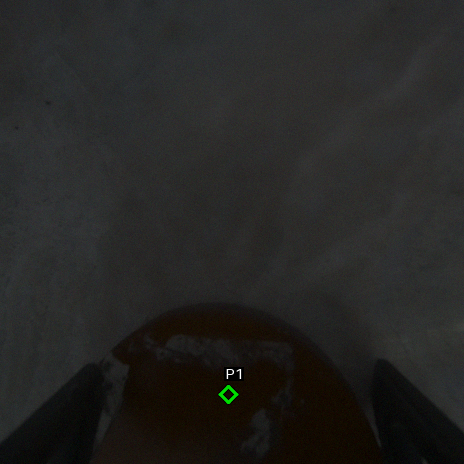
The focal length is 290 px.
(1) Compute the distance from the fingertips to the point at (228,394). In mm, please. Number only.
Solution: 14
